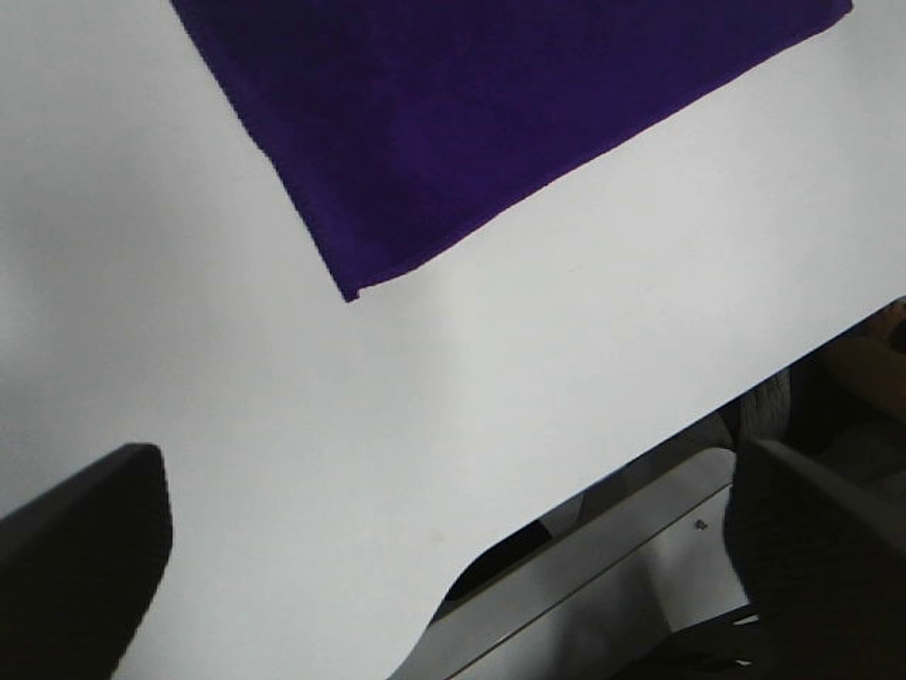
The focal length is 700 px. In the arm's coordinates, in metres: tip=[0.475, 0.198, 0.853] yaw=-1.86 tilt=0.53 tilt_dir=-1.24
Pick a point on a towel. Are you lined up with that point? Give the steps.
Towel: pixel (406, 119)
Spot straight below the gripper: (288, 383)
Offset right in the picture ≈ 0.041 m
Offset up in the picture ≈ 0.088 m
Picture right, in the arm's axes = (cos(yaw), sin(yaw)) = (cos(-1.86), sin(-1.86)) = (-0.285, -0.958)
Picture up, in the arm's axes = (-sin(yaw), cos(yaw)) = (0.958, -0.285)
Move = offset right * picture right + offset up * picture up = 0.041 * (-0.285, -0.958) + 0.088 * (0.958, -0.285) = (0.073, -0.064) m
Goal = tip + move = (0.475, 0.198) + (0.073, -0.064) = (0.548, 0.134) m
Length of the move = sqrt(0.073^2 + (-0.064)^2) = 0.097 m
Lined up (within 0.02 m)? 0.097 >= 0.02, so no
